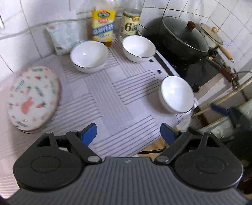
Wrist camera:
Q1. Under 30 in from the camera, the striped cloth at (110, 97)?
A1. yes

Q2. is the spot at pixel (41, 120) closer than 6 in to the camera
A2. no

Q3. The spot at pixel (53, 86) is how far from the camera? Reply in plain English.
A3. Close to 11 in.

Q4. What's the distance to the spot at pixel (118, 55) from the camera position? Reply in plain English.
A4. Depth: 16 in.

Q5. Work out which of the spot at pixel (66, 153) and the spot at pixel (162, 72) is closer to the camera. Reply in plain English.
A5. The spot at pixel (66, 153) is closer.

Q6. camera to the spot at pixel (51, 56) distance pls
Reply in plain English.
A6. It's about 14 in away.

